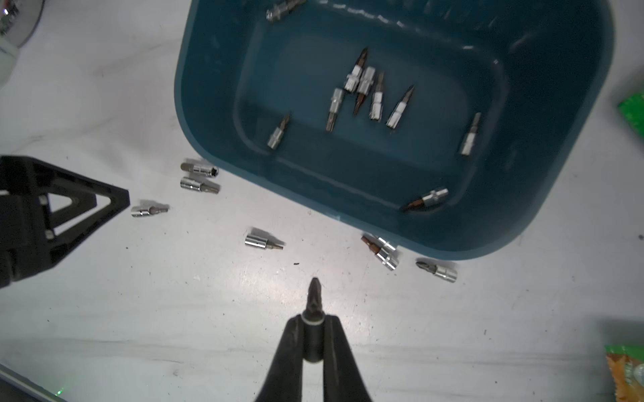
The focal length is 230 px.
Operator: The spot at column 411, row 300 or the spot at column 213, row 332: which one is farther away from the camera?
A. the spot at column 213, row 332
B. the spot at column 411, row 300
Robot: A
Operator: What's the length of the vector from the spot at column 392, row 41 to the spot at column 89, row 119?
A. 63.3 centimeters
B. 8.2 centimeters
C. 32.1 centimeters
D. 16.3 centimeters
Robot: C
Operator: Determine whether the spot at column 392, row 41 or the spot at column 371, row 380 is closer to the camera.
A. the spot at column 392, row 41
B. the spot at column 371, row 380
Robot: A
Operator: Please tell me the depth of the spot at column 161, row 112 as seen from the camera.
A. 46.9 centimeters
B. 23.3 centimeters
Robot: B
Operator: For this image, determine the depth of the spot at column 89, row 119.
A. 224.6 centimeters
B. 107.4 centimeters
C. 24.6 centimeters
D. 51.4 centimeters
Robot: C
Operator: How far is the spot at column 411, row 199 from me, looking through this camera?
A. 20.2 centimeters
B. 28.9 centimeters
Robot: A
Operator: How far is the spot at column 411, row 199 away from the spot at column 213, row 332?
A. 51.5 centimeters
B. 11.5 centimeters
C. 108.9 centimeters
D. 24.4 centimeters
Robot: D
